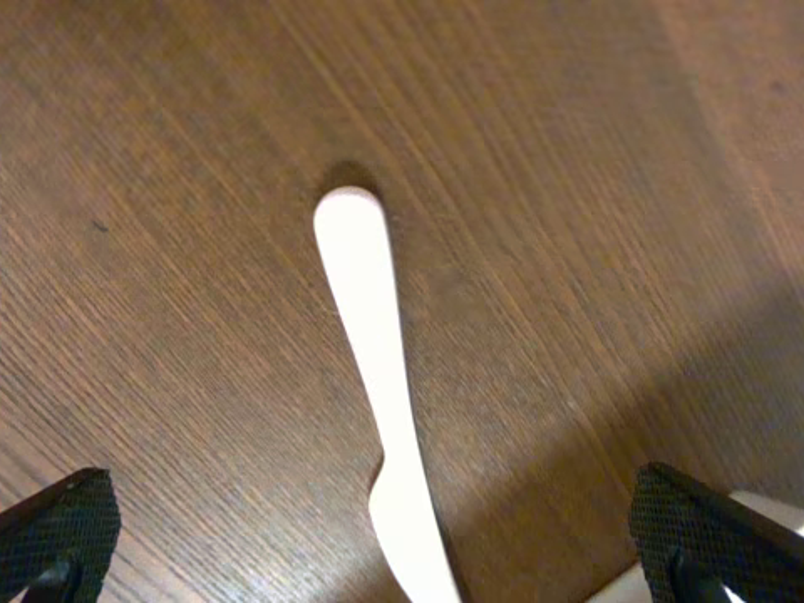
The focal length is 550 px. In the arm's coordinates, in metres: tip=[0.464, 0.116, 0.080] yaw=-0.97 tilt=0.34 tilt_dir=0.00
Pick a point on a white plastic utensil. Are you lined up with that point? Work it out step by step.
White plastic utensil: pixel (349, 216)
Where the gripper would land: (322, 357)
Error right in the picture ~ 0.008 m
Error up in the picture ~ 0.047 m
Picture right, in the arm's axes = (cos(yaw), sin(yaw)) = (cos(-0.97), sin(-0.97)) = (0.565, -0.825)
Picture up, in the arm's axes = (-sin(yaw), cos(yaw)) = (0.825, 0.565)
Move = error right * picture right + error up * picture up = 0.008 * (0.565, -0.825) + 0.047 * (0.825, 0.565) = (0.043, 0.020) m
Target = tip + move = (0.464, 0.116) + (0.043, 0.020) = (0.507, 0.136) m
Length of the move = sqrt(0.043**2 + 0.020**2) = 0.047 m
Lined up (within 0.02 m)? 0.047 >= 0.02, so no
